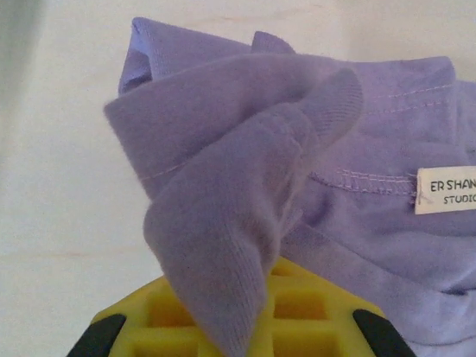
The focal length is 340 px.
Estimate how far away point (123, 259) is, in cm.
22.6
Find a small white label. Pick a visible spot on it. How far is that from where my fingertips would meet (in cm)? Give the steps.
Where the fingertips would meet: at (240, 275), depth ≈ 9.4 cm
Small white label: at (446, 188), depth ≈ 18.9 cm
Ahead = object depth − fingertip depth = 18.9 − 9.4 = 9.5 cm
Right of the fingertips ≈ 11.7 cm
Down from the fingertips ≈ -1.2 cm
Total distance = √(ahead² + right² + down²) = √(9.5² + 11.7² + (-1.2)²) = 15.1 cm
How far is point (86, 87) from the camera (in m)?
0.243
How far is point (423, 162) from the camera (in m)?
0.192
